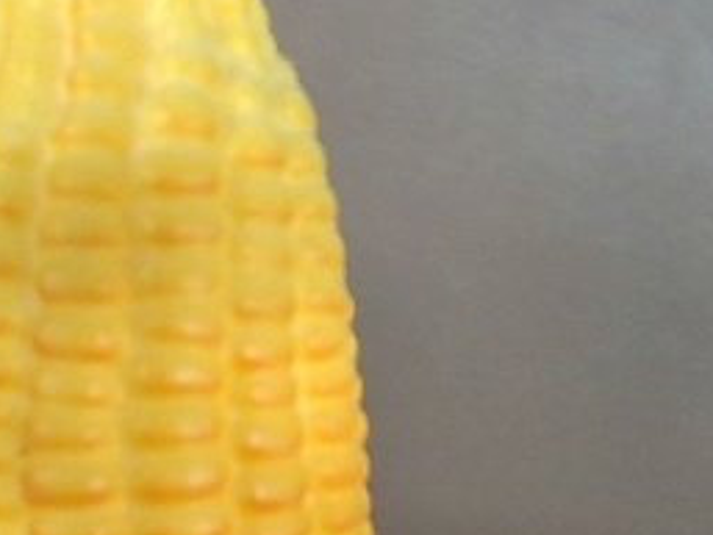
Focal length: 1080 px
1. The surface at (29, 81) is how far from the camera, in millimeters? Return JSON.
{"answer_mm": 90}
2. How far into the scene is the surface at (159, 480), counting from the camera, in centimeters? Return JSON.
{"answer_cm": 8.7}
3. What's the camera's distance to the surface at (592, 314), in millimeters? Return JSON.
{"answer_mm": 339}
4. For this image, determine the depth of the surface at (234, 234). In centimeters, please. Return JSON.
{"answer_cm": 9.1}
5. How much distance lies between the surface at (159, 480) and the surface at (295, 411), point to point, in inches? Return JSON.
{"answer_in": 0.5}
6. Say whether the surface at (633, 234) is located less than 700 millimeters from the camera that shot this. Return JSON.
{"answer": true}
